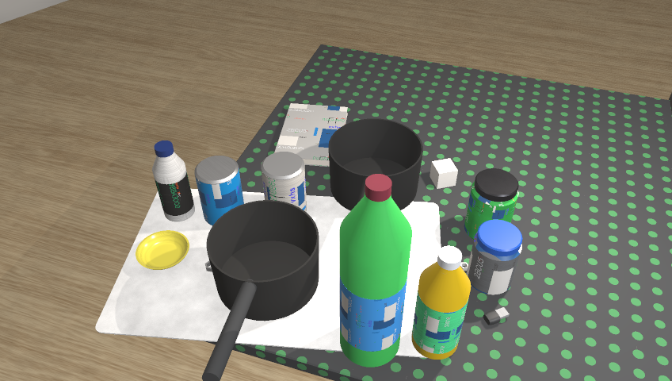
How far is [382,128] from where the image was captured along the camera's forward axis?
114.0 cm

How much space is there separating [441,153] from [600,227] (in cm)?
32.9

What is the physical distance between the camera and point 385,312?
2.504 ft

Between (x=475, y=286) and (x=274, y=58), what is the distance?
2.131m

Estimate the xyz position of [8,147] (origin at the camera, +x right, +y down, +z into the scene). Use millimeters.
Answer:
(-1296, -171, 2353)

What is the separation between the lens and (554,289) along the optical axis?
950 mm

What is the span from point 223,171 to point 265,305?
24.7 centimetres

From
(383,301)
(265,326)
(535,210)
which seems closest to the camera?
(383,301)

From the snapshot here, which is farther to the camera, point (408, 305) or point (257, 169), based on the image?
point (257, 169)

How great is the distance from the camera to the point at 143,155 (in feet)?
7.582

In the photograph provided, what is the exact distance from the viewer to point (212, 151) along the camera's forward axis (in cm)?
232.7

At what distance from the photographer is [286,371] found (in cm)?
161.3

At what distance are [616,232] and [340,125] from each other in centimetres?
56.8

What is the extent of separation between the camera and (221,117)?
2.497m

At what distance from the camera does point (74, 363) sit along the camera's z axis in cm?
163.5

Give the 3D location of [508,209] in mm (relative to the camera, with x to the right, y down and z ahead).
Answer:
(280, 32, 965)

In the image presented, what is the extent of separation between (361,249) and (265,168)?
35.9 cm

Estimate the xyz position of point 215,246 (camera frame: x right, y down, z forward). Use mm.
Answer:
(-190, 88, 936)

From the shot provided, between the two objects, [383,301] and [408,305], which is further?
[408,305]

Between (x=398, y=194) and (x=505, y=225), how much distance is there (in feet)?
0.687

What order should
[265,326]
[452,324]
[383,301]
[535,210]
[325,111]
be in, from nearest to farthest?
[383,301] → [452,324] → [265,326] → [535,210] → [325,111]

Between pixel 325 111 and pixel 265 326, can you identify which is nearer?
pixel 265 326

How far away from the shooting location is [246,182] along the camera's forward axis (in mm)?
1144
